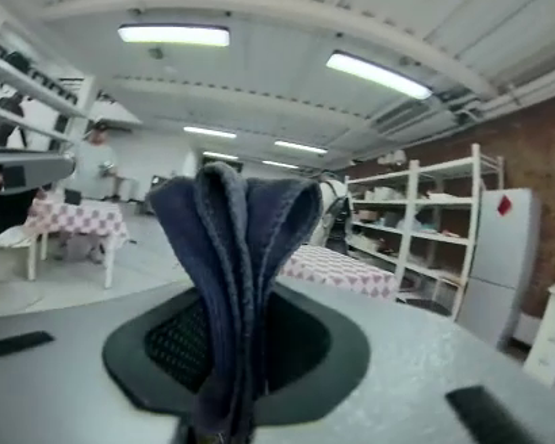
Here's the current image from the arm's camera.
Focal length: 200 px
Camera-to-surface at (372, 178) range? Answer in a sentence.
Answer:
I'd say 3.7 metres.
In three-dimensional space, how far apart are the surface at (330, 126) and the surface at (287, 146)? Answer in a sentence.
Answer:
It's about 1.3 metres.
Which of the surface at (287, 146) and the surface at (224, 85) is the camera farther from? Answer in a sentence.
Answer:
That's the surface at (287, 146).
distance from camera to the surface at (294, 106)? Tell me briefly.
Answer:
Looks like 3.2 metres.
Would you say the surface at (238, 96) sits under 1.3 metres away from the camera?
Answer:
no
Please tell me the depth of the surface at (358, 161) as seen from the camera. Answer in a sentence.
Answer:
Its depth is about 4.7 metres.
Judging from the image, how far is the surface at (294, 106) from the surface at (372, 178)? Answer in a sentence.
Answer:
The distance is about 1.9 metres.
